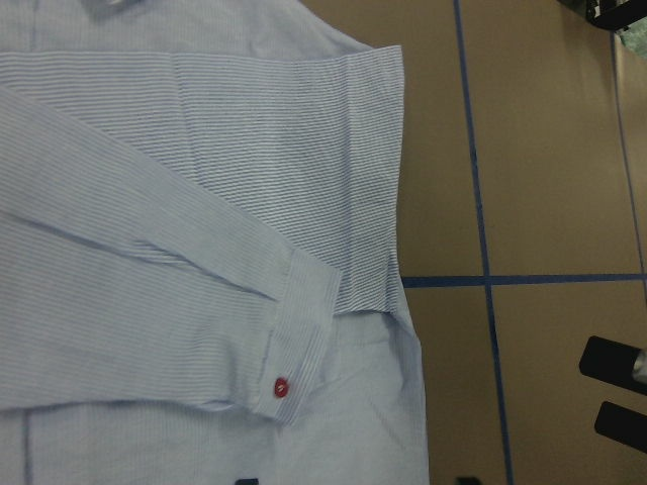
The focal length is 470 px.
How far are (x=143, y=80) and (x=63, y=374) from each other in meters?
0.175

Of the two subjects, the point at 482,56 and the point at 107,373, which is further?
the point at 482,56

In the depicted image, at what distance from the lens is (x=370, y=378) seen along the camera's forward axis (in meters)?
0.364

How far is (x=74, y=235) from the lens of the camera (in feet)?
0.828

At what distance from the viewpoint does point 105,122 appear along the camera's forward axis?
271 millimetres

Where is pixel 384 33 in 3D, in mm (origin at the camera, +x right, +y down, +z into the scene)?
(56, -197, 437)

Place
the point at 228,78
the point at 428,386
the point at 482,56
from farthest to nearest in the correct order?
the point at 482,56 > the point at 428,386 > the point at 228,78

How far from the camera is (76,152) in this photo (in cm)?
25.9

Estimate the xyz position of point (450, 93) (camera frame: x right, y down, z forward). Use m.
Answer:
(0.130, -0.157, 0.484)

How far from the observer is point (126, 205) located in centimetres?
27.1

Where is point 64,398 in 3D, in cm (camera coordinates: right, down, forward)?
(-13.1, 7.8, 23.7)

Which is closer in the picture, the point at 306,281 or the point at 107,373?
the point at 107,373

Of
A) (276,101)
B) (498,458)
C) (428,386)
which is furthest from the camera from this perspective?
(498,458)

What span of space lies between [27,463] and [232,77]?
255mm

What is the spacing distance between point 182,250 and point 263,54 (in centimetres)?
16.2

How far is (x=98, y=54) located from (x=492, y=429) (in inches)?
17.51

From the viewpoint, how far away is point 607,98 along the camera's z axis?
28.82 inches

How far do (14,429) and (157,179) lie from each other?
0.150 metres

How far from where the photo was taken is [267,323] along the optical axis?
1.008 ft

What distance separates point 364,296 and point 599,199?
47.8cm

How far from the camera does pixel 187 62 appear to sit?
0.306m

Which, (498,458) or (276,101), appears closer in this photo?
(276,101)

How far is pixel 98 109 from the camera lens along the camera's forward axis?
0.270 meters
